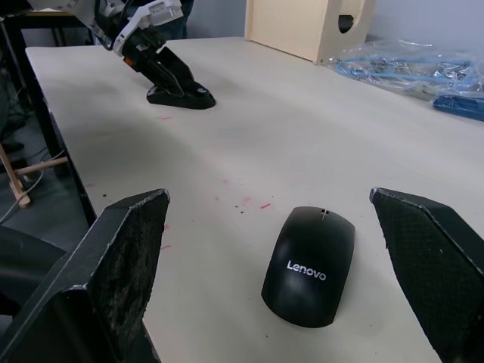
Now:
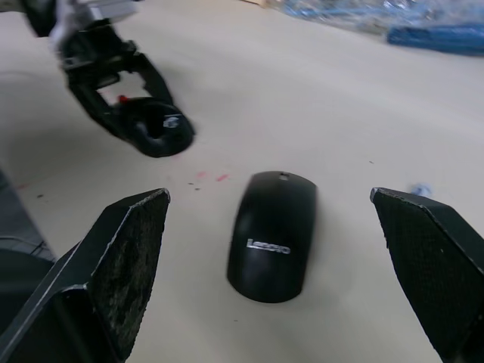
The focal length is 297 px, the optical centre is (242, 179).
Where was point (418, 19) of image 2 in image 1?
[467, 90]
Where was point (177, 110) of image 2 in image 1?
moved
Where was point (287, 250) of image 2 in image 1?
[324, 277]
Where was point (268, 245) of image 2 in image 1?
[306, 269]
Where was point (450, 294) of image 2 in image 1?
on the gripper
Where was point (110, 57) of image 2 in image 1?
moved
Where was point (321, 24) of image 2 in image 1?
[370, 85]
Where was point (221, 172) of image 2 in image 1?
[265, 200]
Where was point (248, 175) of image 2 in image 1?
[292, 208]
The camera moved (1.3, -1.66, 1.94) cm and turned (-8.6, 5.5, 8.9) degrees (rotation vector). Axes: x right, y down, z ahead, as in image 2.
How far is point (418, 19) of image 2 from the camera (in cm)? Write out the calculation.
Match in image 1: (467, 90)
Lens distortion: small
Without the rotation = (467, 90) rotated by (8.6, -5.5, -8.9) degrees = (418, 14)
Shift in y = 14 - 19 = -5 px, too small to triangulate
Estimated depth ≈ 51.7 cm
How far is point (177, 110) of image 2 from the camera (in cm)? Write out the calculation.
Match in image 1: it moved, so can't triangulate
Estimated depth ≈ 29.4 cm
